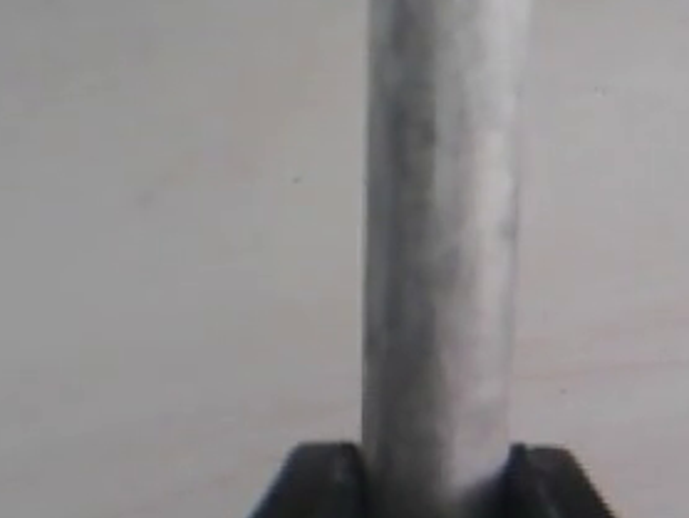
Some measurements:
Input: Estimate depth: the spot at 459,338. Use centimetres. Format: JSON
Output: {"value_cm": 10.5}
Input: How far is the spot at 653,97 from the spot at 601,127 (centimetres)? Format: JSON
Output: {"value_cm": 1.5}
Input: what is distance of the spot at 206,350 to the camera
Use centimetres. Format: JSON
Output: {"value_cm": 28.2}
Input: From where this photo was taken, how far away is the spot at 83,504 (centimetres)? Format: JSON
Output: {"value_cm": 28.3}
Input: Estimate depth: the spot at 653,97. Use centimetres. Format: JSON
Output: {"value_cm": 28.5}
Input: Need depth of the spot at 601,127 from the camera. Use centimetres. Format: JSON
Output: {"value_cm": 28.5}
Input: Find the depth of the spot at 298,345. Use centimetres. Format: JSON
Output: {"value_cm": 28.4}
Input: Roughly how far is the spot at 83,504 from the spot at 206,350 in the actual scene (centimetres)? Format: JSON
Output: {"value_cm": 4.4}
